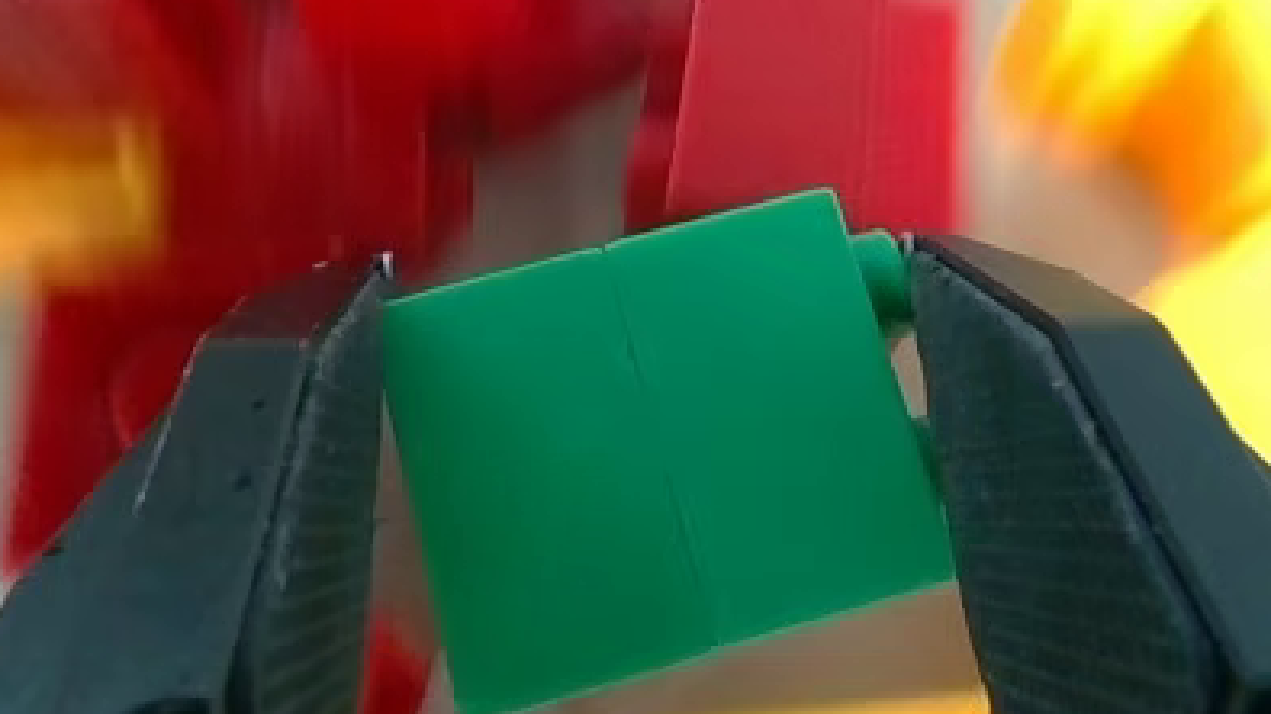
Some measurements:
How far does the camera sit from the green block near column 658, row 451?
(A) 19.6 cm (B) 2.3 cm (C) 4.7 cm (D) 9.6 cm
D

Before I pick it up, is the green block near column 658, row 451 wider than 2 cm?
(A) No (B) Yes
B

